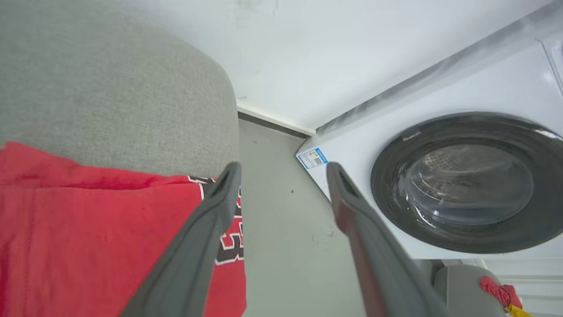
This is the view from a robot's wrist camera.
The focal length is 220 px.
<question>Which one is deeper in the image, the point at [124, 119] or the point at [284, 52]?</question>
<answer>The point at [284, 52].</answer>
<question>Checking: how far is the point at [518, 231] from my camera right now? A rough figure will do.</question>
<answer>About 51 centimeters.</answer>
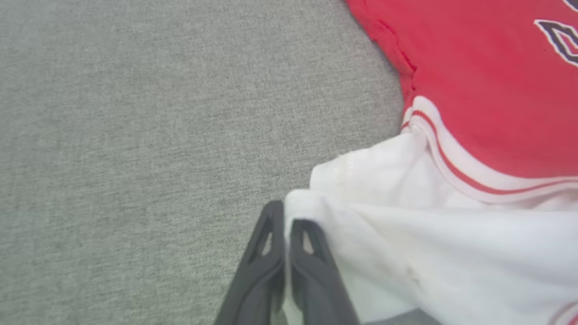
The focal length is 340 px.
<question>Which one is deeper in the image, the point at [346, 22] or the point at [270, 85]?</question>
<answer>The point at [346, 22].</answer>
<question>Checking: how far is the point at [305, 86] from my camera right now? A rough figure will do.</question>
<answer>About 17 centimeters.</answer>
